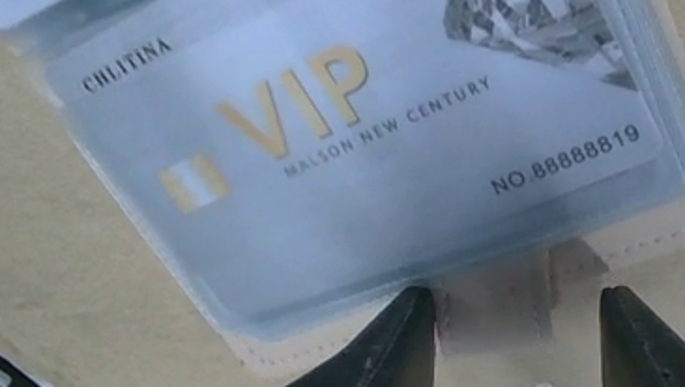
Measured from the camera, the point at <335, 365> is 105 mm away.
Measured from the camera, the point at <133, 187> is 149 mm away.
Measured from the camera, the point at <72, 21> is 136 mm away.
Measured from the camera, the point at <126, 359> is 190 mm away.
Measured from the camera, the point at <223, 157> is 139 mm away.
Measured from the camera, the point at <261, 68> is 129 mm away.
